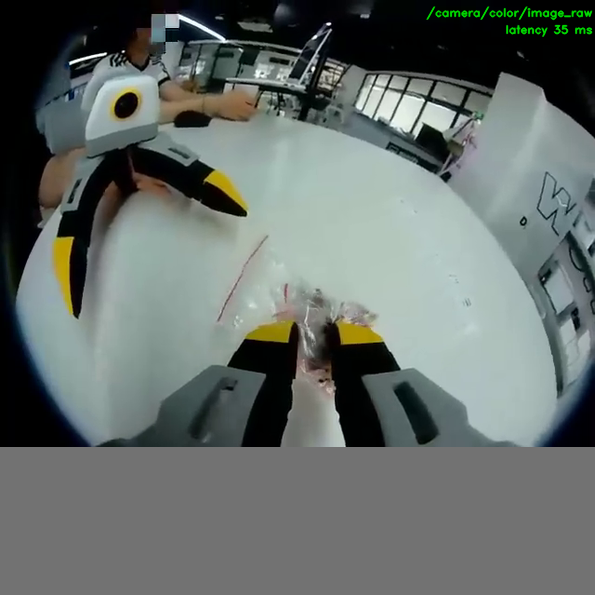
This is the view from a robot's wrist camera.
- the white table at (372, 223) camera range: 27 cm
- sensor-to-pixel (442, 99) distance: 245 cm
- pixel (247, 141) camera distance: 37 cm
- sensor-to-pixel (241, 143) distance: 35 cm
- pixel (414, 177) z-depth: 61 cm
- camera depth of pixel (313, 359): 11 cm
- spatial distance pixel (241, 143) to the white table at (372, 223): 29 cm
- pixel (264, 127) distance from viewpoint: 49 cm
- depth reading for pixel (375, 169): 48 cm
